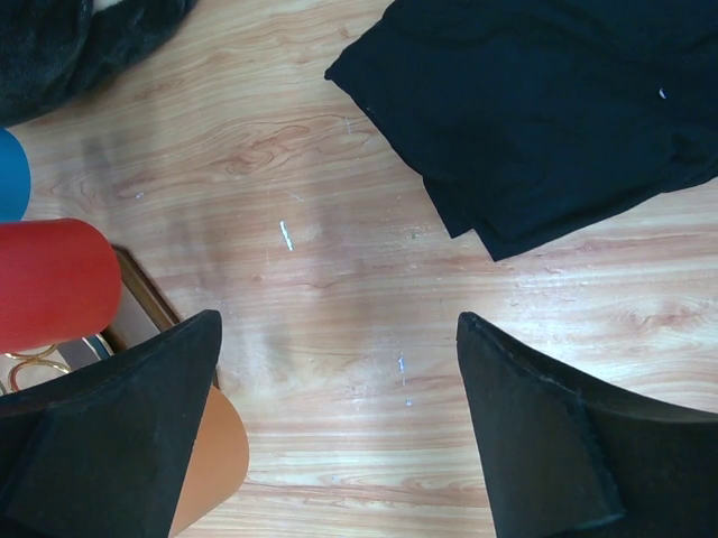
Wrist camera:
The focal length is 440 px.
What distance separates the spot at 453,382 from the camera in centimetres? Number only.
34.0
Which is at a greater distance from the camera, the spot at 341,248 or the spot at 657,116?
spot at 341,248
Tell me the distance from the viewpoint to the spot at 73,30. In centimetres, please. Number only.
30.8
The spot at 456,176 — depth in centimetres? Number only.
29.5
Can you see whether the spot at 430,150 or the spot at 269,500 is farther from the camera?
spot at 269,500
